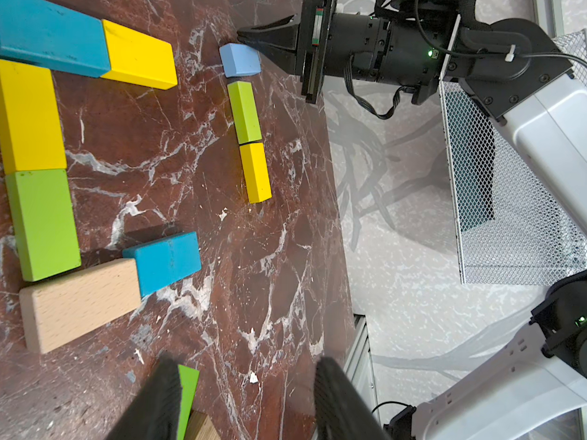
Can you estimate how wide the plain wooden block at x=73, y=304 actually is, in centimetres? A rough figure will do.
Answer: Just about 3 cm.
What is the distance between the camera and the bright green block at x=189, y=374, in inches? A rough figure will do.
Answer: Depth: 9 in.
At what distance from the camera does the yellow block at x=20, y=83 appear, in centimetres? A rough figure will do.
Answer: Estimated at 15 cm.
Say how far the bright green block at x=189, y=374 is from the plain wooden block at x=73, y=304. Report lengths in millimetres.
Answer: The distance is about 104 mm.
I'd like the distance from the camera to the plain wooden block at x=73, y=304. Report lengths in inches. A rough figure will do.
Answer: Maybe 6 in.
